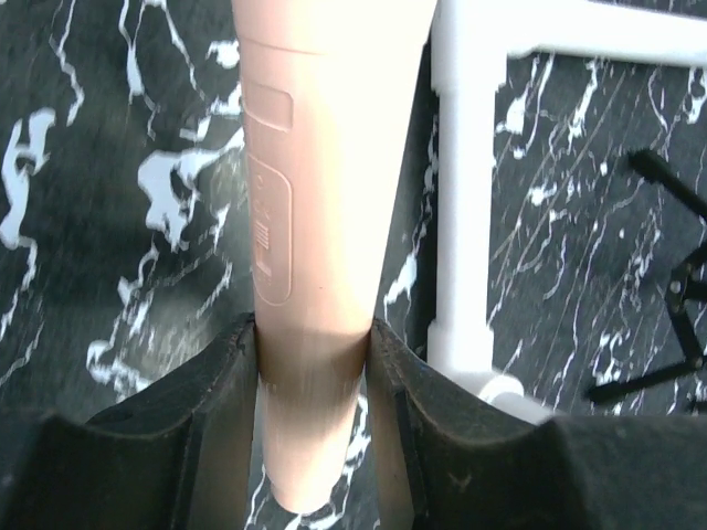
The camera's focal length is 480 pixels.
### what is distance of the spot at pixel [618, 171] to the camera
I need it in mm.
314mm

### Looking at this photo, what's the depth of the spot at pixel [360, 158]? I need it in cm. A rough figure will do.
9cm

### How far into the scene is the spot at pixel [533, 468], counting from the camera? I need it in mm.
40mm

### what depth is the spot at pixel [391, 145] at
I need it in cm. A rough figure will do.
9cm

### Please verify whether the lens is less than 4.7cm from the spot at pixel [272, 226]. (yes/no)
No

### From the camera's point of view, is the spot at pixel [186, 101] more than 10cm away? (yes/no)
Yes

